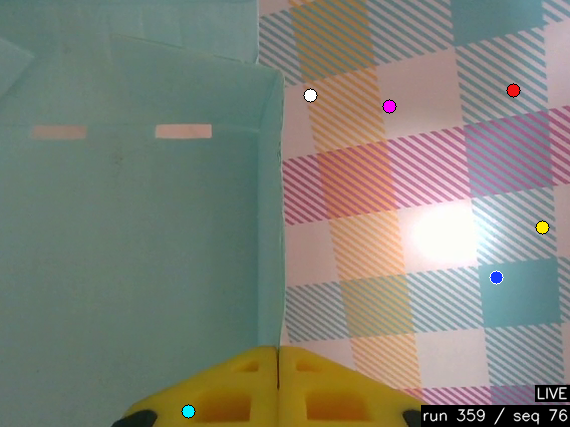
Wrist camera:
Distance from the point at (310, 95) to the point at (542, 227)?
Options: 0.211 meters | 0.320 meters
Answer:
0.320 meters
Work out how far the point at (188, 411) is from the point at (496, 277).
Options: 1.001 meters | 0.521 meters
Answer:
0.521 meters
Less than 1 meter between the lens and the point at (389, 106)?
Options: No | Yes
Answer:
Yes
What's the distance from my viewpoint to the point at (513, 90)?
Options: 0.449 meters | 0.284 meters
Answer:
0.449 meters
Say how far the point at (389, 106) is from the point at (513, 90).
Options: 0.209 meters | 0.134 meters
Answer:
0.134 meters
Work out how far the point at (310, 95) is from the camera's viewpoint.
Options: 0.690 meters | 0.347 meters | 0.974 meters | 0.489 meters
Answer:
0.489 meters
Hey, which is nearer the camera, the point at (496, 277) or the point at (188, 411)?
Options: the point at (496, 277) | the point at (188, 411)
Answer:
the point at (188, 411)
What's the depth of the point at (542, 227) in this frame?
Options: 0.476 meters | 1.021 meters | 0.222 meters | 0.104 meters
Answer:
0.476 meters
